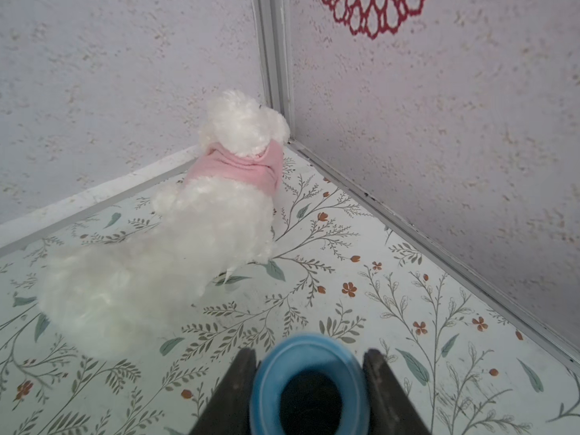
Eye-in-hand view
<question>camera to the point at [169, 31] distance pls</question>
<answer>Around 38.7 cm</answer>
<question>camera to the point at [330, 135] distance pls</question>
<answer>Around 46.9 cm</answer>
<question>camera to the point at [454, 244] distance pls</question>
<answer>Around 35.7 cm</answer>
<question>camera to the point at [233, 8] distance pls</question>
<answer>Around 41.6 cm</answer>
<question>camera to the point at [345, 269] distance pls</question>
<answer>Around 31.4 cm</answer>
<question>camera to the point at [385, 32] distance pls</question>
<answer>Around 30.3 cm</answer>
